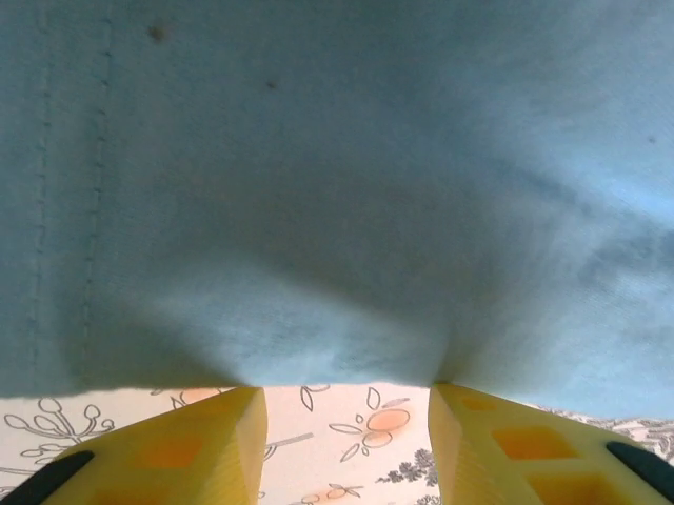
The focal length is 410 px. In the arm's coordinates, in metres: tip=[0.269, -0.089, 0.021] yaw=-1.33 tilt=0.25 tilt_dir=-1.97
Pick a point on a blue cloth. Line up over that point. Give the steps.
Blue cloth: pixel (268, 194)
Going straight down, the gripper lands at: (341, 374)
Gap right in the image: about -0.012 m
Gap up in the image: about 0.051 m
Image right, in the arm's axes = (cos(yaw), sin(yaw)) = (cos(-1.33), sin(-1.33)) = (0.238, -0.971)
Image up, in the arm's axes = (-sin(yaw), cos(yaw)) = (0.971, 0.238)
Move = gap right * image right + gap up * image up = -0.012 * (0.238, -0.971) + 0.051 * (0.971, 0.238) = (0.047, 0.024) m
Goal = tip + move = (0.269, -0.089) + (0.047, 0.024) = (0.316, -0.065) m
Length of the move = sqrt(0.047^2 + 0.024^2) = 0.053 m
Lined up already (within 0.02 m)? 0.053 >= 0.02, so no
